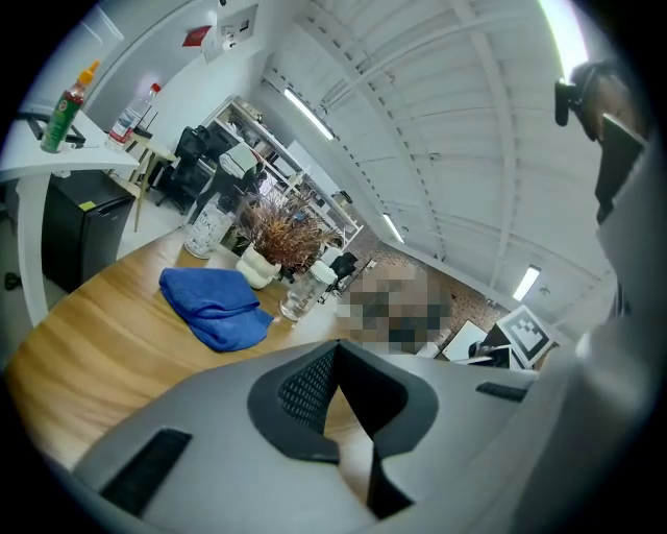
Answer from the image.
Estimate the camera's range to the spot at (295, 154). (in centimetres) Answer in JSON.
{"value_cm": 313.1}
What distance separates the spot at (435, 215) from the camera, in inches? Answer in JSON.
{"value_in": 112.3}
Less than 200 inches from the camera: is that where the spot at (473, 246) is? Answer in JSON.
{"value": true}
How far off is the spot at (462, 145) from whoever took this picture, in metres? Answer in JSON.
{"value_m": 1.304}
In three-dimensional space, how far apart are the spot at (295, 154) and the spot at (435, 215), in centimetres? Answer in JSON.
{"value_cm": 335.3}
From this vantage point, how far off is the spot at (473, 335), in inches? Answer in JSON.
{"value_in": 94.3}
